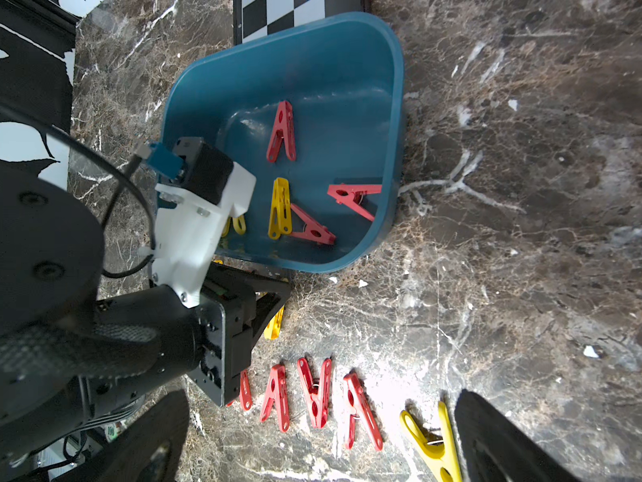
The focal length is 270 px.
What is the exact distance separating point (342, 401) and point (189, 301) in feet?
0.53

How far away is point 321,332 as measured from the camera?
0.25 metres

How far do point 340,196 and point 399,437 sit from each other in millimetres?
189

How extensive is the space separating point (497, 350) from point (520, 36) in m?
0.20

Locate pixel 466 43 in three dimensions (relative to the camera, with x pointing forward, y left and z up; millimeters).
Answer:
(210, -111, 140)

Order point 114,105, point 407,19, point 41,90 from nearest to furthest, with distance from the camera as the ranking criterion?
point 407,19 < point 114,105 < point 41,90

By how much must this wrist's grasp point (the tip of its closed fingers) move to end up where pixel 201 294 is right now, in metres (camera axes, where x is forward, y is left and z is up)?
(0.067, 0.072, 0.023)

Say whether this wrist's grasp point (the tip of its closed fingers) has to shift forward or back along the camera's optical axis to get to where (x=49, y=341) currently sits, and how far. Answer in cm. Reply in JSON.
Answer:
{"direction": "back", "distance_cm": 2.1}

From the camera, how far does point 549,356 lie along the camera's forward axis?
0.17 metres

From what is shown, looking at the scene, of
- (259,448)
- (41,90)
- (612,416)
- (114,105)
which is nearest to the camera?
(612,416)

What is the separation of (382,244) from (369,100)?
4.68 inches

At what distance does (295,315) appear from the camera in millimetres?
269

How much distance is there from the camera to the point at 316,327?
0.840 feet

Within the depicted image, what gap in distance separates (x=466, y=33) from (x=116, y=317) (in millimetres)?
296

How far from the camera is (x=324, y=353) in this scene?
0.25m

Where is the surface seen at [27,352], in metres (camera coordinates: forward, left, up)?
(0.069, 0.076, -0.027)

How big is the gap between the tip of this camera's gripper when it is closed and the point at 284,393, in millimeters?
195

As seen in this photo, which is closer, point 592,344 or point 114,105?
point 592,344

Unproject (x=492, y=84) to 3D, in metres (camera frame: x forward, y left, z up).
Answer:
(0.200, -0.125, 0.106)

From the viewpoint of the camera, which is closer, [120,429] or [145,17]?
[120,429]

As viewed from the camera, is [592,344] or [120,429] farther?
[120,429]

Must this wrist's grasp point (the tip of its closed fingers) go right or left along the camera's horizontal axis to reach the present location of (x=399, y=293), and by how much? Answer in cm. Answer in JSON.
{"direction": "right", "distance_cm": 6.4}

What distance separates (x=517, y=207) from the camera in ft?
0.62

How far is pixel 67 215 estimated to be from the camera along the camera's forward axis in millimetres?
93

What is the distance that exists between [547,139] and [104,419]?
301mm

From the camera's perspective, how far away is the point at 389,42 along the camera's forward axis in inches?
6.69

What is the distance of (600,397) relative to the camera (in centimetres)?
16.1
